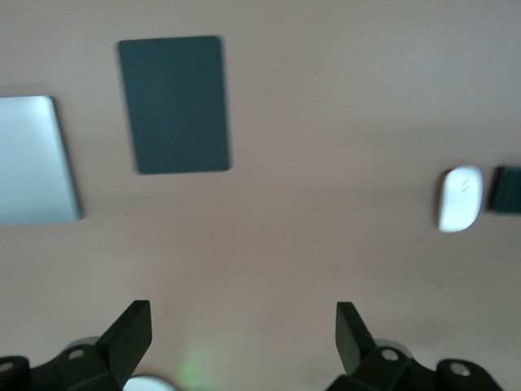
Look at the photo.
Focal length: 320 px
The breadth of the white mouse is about 0.07 meters.
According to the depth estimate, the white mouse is 0.52 meters from the camera.
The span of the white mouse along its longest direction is 0.11 meters.
